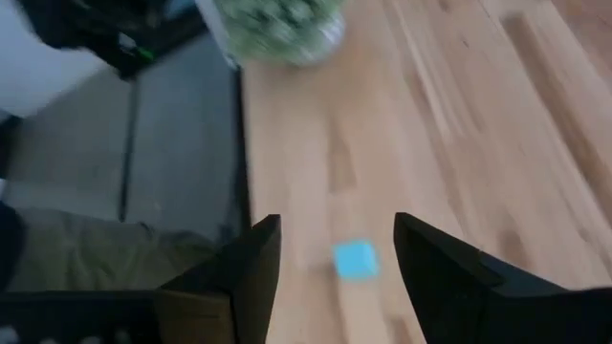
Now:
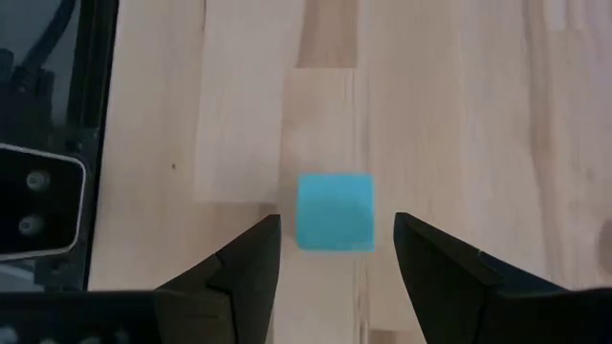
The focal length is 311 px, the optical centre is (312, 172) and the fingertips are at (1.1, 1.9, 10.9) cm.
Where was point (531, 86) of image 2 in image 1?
[444, 179]
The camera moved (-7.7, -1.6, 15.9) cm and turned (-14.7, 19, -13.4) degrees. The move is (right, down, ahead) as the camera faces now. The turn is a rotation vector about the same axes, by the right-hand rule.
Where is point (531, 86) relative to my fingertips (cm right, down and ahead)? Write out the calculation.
Same point in image 1: (444, 179)
Lens distortion: small
Corrected for the turn = (444, 179) rotated by (14.7, -19, 13.4) degrees = (340, 118)
Shift in x = 340 - 531 = -191 px
Pixels from centre = 340 - 312 = 28 px
Depth = (focal length * move right - pixels from centre * move ahead) / shift = (311 * (-7.7) - 28 * 15.9) / (-191) = (-2394.7 - 445.2) / (-191) = -2839.9 / (-191) = 14.9 cm
Right of the camera = (x - centre x) * depth / focal length = (531 - 312) * 14.9 / 311 = 10.5 cm
Down from the camera = (y - centre y) * depth / focal length = (86 - 172) * 14.9 / 311 = -4.1 cm
Offset = (right, down, depth) - fingertips = (10.5, -4.1, 14.9) - (1.1, 1.9, 10.9) = (9.4, -6.0, 4.0) cm
Is that point where the fingertips would close? no
